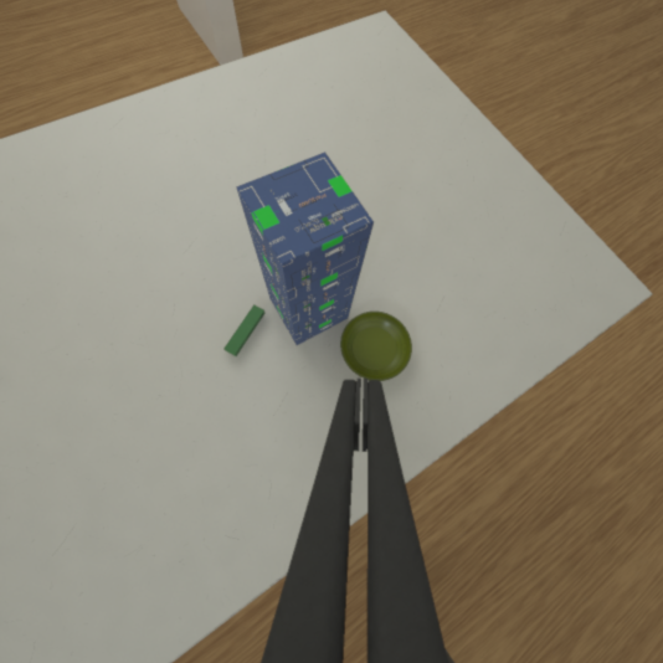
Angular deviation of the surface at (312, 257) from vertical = 1°
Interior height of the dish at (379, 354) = 1.4 cm
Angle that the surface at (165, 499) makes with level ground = 0°
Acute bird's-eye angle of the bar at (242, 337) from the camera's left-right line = 61°
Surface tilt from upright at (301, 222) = 90°
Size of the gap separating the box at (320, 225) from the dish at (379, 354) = 0.7 cm
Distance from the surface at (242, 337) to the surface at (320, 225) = 21.1 cm
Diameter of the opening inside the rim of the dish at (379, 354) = 7.9 cm
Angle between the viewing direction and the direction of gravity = 18°
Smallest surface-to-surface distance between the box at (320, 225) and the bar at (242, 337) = 1.3 cm
